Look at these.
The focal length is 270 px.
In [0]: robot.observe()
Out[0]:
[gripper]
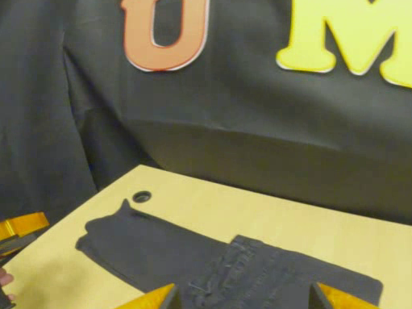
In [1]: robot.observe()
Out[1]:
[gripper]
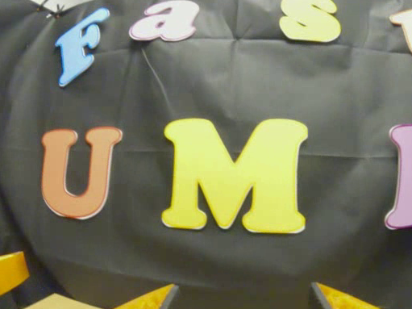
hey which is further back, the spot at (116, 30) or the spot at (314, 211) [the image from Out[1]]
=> the spot at (116, 30)
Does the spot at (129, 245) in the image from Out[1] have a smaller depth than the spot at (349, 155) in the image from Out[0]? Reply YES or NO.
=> NO
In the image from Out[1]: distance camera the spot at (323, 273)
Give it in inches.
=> approx. 20.4 in
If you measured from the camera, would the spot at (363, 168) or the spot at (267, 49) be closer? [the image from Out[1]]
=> the spot at (363, 168)
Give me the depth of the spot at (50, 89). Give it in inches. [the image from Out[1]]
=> approx. 28.7 in
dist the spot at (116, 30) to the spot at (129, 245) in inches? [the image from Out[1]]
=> approx. 30.0 in
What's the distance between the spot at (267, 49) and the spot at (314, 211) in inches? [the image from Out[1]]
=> approx. 19.9 in
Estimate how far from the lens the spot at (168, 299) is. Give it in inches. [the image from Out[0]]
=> approx. 4.7 in
